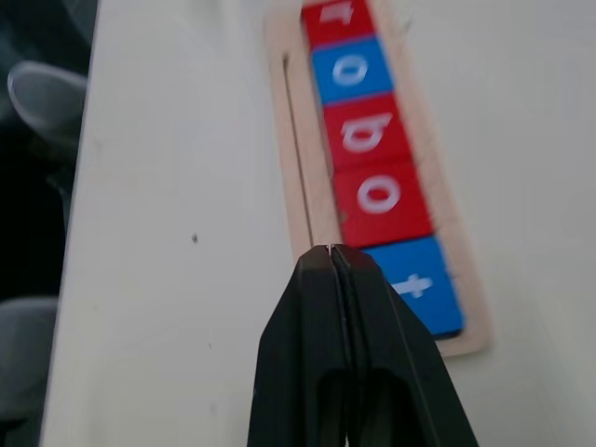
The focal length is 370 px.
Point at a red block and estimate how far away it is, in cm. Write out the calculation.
Position in the image: (382, 209)
Opposite edges: (338, 212), (422, 196)
Apparent size = sqrt((422 - 338)**2 + (212 - 196)**2) = 86 px
Physical size ~ 3.2 cm
Depth = focal length * physical size / apparent size = 370 * 3.2 / 86 = 13.8 cm
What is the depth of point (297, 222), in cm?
14.9
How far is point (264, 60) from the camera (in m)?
0.18
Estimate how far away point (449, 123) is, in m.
0.15
